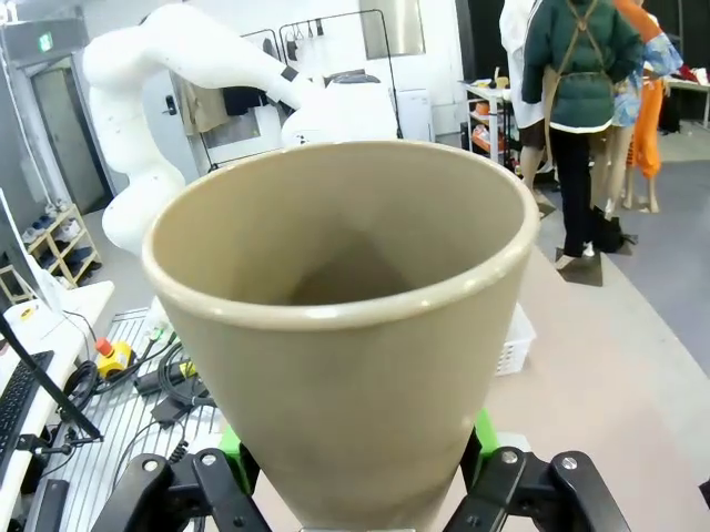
Q: Please identify which of pixel (639, 198) and pixel (572, 232) is nearest the camera.
A: Pixel (572, 232) sits closer.
Q: Depth estimate for pixel (614, 180), please. Report lengths in feet.
A: The depth is 6.1 ft.
Q: camera to pixel (32, 104) distance pls
Report lengths in feet.
A: About 9.4 ft.
Q: Pixel (130, 490) from pixel (572, 232), distance, in feet?
A: Approximately 7.1 ft.
